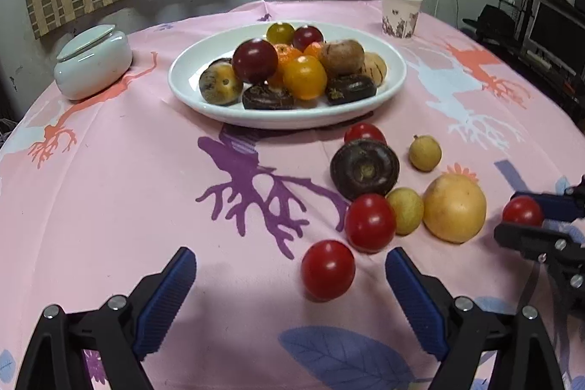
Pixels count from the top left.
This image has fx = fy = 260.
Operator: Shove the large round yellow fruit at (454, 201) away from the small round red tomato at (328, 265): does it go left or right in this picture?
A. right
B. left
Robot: A.
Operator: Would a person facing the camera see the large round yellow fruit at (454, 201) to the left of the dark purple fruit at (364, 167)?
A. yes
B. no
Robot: A.
